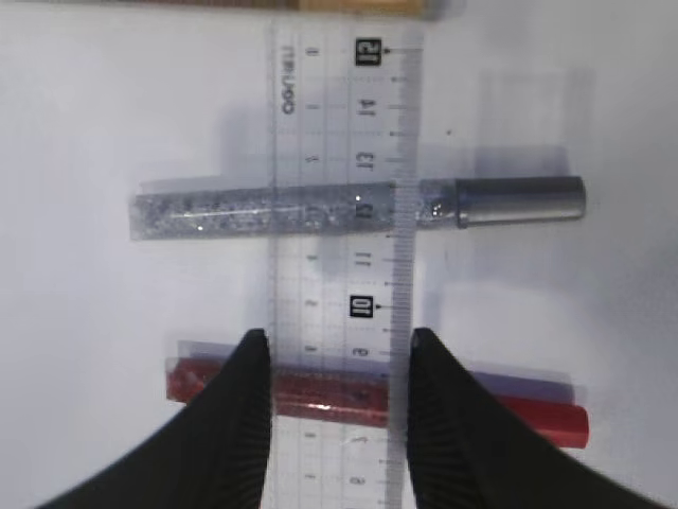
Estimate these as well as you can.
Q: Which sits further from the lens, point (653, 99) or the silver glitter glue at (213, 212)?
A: Looks like the silver glitter glue at (213, 212).
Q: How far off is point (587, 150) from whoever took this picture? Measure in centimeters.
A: It's about 14 centimeters away.
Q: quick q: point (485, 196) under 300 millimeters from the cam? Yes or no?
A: yes
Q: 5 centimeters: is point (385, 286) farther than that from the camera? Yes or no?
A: yes
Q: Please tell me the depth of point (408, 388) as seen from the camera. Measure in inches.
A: Roughly 4 inches from the viewpoint.
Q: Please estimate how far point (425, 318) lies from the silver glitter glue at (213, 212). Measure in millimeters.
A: Just about 73 millimeters.
